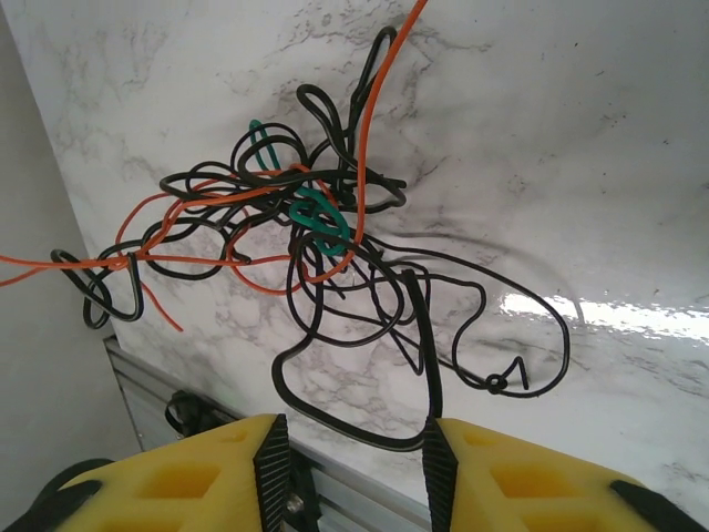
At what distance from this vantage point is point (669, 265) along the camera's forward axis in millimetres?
121

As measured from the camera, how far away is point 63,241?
537mm

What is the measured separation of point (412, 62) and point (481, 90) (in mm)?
29

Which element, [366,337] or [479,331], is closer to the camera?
[479,331]

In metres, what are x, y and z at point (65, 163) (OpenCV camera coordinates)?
(-0.305, -0.112, 0.457)

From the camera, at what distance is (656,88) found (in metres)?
0.111

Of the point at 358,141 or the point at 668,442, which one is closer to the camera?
the point at 668,442

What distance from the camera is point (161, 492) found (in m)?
0.070

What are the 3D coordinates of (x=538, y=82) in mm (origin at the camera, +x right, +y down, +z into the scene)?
(55, -55, 129)

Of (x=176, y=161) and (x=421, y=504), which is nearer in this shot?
(x=421, y=504)

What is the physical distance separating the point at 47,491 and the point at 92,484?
30.9cm

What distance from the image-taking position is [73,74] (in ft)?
1.206

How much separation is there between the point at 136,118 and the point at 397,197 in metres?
0.235

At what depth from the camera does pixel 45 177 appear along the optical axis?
519 millimetres

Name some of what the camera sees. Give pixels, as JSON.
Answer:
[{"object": "short green wire", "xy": [316, 216]}]

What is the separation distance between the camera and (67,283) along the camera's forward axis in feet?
1.783

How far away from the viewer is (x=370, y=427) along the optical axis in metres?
0.239

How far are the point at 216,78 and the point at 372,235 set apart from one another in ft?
0.417
